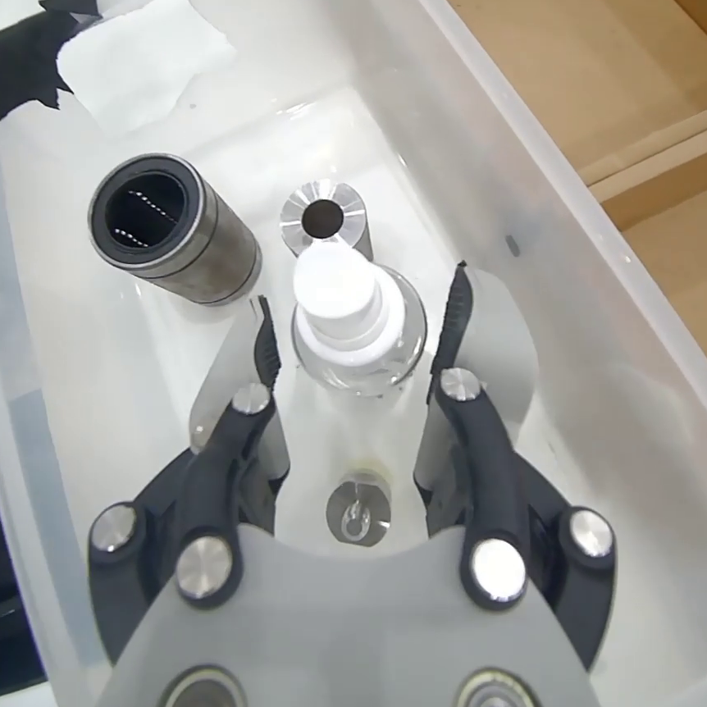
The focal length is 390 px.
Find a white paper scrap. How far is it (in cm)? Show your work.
Location: (137, 65)
Edges: (112, 18), (177, 99)
Span in pixels = sqrt((177 - 112)**2 + (99 - 18)**2) = 104 px
Actual span ~ 4.5 cm
Depth = focal length * actual span / span in pixels = 390 * 4.5 / 104 = 16.9 cm
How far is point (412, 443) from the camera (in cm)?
19.0
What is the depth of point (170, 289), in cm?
17.7
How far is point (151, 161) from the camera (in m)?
0.160
